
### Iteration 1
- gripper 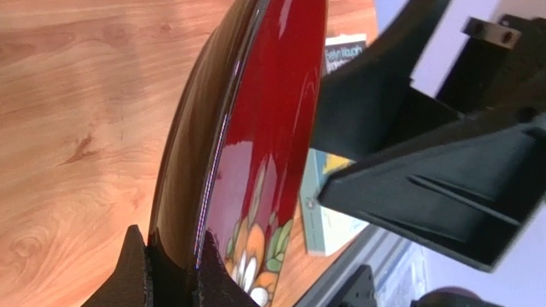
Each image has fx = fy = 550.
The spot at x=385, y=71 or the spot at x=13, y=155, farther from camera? The spot at x=385, y=71.
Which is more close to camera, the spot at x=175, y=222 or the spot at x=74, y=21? The spot at x=175, y=222.
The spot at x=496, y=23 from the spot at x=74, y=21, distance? About 0.216 meters.

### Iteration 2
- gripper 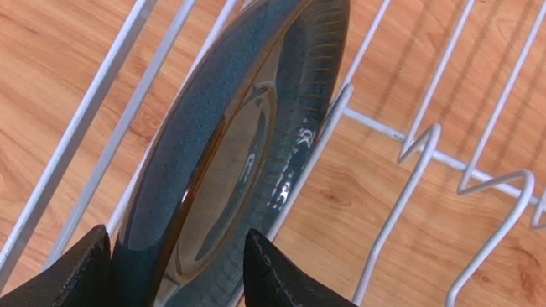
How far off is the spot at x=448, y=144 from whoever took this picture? About 0.264 meters.
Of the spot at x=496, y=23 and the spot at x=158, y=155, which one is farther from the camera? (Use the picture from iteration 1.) The spot at x=158, y=155.
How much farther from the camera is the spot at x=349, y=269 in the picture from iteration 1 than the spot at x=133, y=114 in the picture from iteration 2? 0.367 meters.

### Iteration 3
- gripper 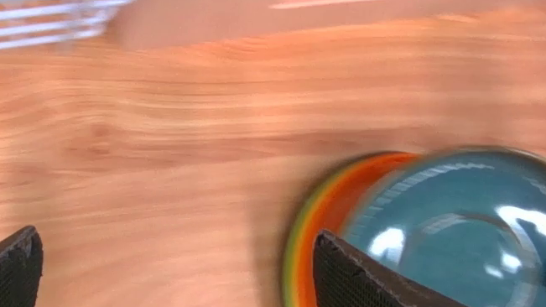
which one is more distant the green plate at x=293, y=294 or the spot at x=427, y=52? The spot at x=427, y=52.
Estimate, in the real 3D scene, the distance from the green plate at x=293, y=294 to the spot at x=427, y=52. About 0.202 meters.
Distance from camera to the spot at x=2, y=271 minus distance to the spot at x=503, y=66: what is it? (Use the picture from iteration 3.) About -0.324 meters.
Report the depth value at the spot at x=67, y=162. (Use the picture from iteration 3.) About 0.286 meters.
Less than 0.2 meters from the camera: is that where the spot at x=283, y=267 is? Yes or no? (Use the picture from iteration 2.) Yes.
